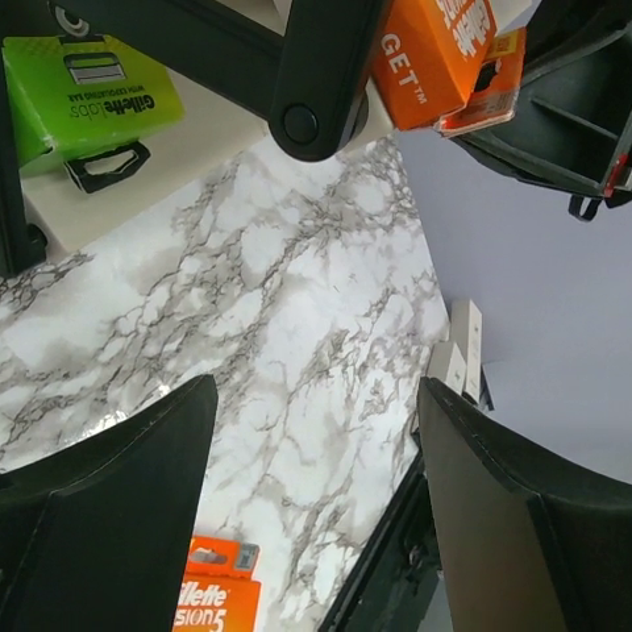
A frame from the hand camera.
Prompt: Suppose this photo were printed on window glass so it reads correctly from indoors. Seen from indoors, is the green pack at <87, 98> to the right or left of the orange pack at <435, 40>?
Response: Left.

Prompt: Putting the orange pack at <435, 40> into the spot the green pack at <87, 98> currently occupies means moving it which way in the image, right or left?
Response: Left.

